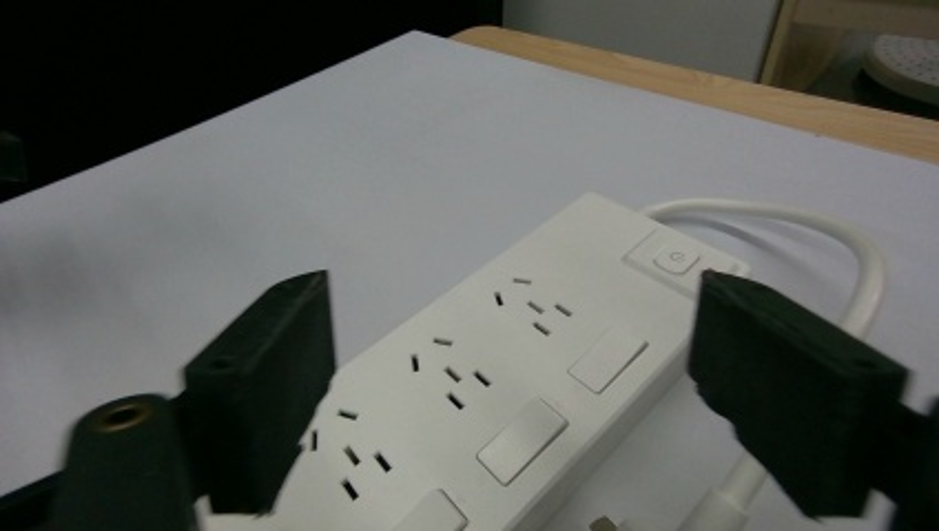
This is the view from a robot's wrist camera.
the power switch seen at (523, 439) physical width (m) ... 0.013
